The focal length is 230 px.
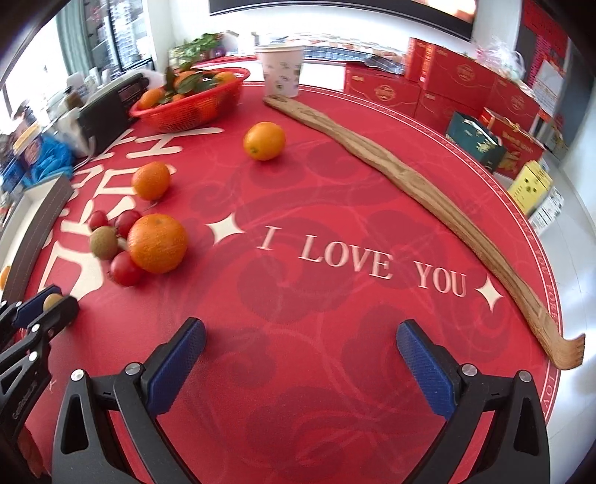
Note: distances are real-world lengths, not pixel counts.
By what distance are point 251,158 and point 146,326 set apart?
0.160 meters

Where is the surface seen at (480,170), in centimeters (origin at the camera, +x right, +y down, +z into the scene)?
(22.1, -10.3, 20.3)

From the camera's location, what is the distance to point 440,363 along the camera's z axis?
0.225 feet

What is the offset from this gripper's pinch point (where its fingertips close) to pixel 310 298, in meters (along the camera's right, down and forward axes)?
(0.005, -0.013, -0.006)

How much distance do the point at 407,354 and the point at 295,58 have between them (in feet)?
1.123

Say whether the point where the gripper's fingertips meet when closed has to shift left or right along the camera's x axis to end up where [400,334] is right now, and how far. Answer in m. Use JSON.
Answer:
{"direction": "right", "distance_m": 0.050}

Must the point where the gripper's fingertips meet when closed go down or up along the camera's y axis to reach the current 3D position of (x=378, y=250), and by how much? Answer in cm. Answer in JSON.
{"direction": "up", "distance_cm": 3.9}

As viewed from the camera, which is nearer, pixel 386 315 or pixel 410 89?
pixel 386 315

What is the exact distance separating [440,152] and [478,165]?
0.204ft

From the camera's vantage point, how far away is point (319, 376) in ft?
0.332

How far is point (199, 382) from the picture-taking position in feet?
0.319

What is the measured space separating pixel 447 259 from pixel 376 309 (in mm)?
68

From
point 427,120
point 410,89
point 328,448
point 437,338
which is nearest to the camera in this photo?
point 328,448

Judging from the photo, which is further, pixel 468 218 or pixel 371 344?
pixel 468 218

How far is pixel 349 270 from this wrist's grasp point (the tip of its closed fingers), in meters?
0.039

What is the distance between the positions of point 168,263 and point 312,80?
1.548 metres

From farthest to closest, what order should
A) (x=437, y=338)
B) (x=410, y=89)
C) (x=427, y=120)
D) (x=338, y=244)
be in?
(x=427, y=120), (x=410, y=89), (x=338, y=244), (x=437, y=338)

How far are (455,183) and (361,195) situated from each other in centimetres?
11.2

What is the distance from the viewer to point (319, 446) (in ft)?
0.267

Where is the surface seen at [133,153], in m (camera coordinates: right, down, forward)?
(-0.214, -0.130, 0.217)

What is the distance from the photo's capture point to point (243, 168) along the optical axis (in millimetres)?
184

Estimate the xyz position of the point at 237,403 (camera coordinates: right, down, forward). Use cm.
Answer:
(-3.1, 7.3, 9.3)

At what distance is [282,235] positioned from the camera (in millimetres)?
145

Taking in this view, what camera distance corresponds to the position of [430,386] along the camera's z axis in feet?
0.225

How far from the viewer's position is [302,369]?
10.3 centimetres

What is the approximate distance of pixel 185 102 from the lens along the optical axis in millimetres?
180
